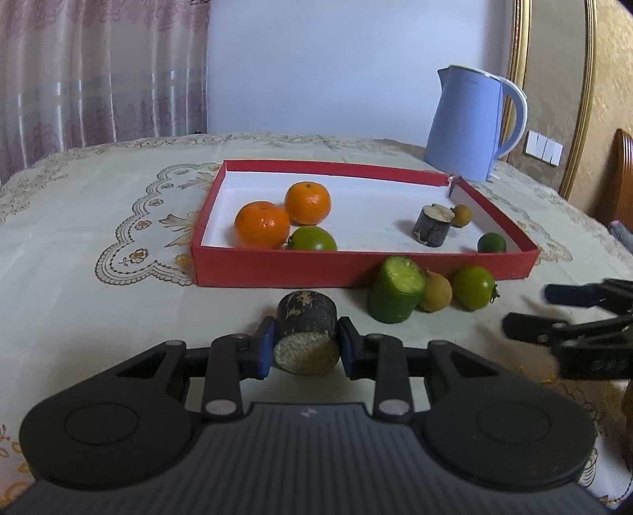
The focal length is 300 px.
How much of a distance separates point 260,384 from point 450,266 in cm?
15.8

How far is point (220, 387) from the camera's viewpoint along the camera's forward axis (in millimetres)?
69

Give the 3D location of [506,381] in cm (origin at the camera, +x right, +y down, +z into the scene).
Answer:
(5.3, 3.5, 6.1)

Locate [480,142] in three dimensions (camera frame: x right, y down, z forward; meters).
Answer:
(0.339, -0.215, 0.482)

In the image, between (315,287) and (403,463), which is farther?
(315,287)

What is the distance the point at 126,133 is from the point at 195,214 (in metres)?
0.797

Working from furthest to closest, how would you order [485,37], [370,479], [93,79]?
[485,37] > [93,79] > [370,479]

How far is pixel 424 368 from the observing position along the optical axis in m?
0.093

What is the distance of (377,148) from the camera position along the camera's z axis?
602 mm

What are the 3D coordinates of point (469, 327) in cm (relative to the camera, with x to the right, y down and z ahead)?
(11.7, 5.5, 18.7)

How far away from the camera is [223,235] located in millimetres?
249

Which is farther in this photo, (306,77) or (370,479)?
(306,77)

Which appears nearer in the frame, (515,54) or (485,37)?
(515,54)

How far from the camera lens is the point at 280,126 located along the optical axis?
1163 millimetres

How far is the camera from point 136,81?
29.92 inches

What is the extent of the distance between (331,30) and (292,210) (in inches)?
40.83

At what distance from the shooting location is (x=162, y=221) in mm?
264

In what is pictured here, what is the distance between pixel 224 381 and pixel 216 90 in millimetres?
1344

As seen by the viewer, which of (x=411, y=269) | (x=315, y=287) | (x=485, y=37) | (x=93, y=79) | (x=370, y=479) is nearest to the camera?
(x=370, y=479)

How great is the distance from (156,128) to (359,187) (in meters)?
1.012

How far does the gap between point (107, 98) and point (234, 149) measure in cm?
61.2

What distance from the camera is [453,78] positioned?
1.500ft

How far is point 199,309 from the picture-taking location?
17.8cm
